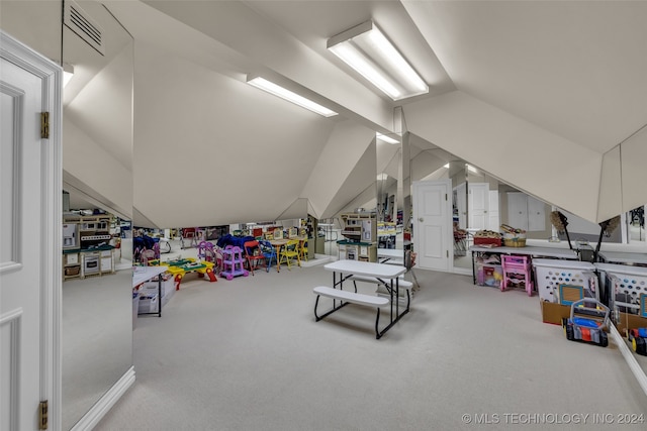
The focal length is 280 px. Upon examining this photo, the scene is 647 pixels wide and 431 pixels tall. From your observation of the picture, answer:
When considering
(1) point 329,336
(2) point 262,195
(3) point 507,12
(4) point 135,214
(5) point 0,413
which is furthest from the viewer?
(2) point 262,195

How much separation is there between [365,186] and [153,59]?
488 cm

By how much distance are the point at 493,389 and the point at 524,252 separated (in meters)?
3.02

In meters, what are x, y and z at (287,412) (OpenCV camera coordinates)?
(-0.24, 1.31, 1.86)

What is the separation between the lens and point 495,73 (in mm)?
2656

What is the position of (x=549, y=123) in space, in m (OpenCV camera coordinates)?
(2.52, -1.03, 3.13)

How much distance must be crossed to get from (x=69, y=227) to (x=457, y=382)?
111 inches

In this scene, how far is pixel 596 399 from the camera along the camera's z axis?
196 centimetres

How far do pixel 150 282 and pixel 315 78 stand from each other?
132 inches

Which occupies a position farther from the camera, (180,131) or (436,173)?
(436,173)

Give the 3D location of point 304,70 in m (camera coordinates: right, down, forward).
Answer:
(-0.19, -1.45, 2.81)

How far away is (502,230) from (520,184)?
4.59ft

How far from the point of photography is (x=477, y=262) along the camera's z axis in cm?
490

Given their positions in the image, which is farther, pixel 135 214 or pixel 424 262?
pixel 424 262

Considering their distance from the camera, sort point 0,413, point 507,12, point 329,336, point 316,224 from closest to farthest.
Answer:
point 0,413 < point 507,12 < point 329,336 < point 316,224

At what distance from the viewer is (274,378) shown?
2.24 meters

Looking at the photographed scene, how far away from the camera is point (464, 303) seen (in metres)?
3.97

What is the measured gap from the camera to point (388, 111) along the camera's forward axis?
438 cm

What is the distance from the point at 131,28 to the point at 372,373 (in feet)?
11.5

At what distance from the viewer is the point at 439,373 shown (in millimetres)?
2283

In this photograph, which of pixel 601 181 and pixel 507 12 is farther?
pixel 601 181

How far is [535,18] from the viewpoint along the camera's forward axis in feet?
5.34

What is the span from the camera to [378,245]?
15.9 ft
